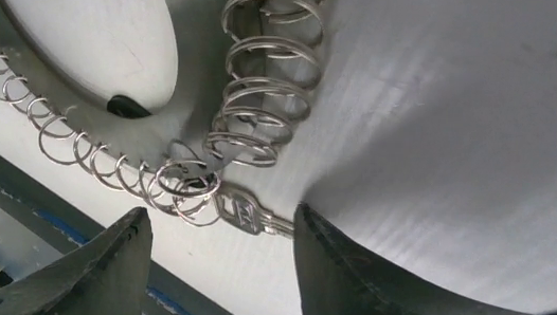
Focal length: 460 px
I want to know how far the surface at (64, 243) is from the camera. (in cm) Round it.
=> Around 35 cm.
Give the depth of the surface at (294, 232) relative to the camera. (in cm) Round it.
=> Around 15 cm.
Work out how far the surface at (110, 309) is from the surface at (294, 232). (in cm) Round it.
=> Around 7 cm.
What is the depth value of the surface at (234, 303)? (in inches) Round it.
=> Around 9 in.
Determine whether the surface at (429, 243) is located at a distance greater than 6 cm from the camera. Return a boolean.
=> True
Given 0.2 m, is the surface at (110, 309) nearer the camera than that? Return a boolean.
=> True
